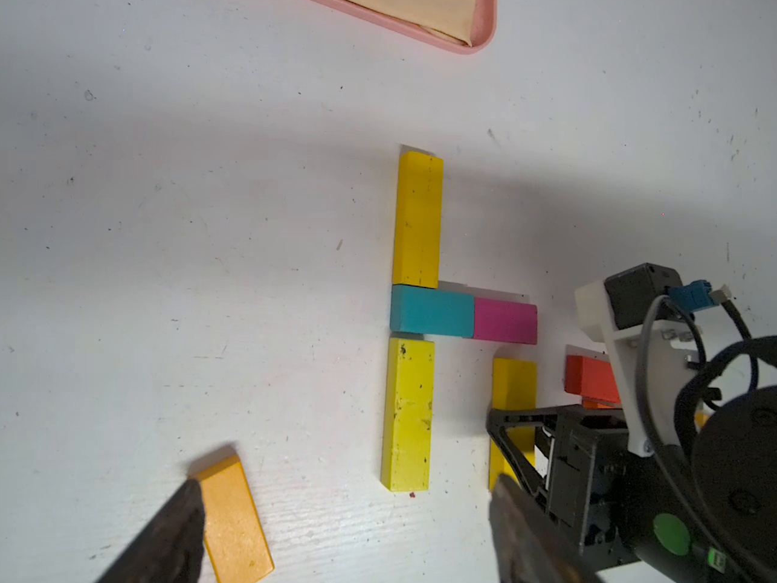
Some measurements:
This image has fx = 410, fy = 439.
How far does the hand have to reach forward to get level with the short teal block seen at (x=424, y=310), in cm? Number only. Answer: 17.0
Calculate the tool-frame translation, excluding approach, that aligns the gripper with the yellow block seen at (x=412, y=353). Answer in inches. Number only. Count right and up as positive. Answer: [+1.8, -3.2]
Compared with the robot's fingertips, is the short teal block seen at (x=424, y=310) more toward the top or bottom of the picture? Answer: top
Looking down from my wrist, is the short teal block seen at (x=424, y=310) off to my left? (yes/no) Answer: no
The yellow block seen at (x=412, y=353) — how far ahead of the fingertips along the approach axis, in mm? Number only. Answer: 153
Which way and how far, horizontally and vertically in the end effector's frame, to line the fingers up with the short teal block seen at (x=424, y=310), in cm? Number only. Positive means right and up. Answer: [+5.5, -6.2]
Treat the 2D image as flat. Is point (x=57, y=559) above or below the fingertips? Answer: below
